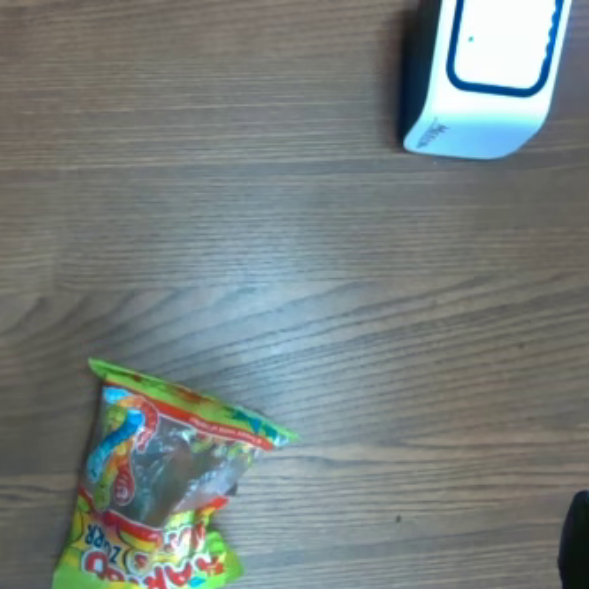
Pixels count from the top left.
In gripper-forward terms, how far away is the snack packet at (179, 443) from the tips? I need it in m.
0.226 metres
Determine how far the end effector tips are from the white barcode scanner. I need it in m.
0.385 metres
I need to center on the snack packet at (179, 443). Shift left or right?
left
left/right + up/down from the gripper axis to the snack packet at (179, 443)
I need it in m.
0.046 metres to the left, 0.161 metres down
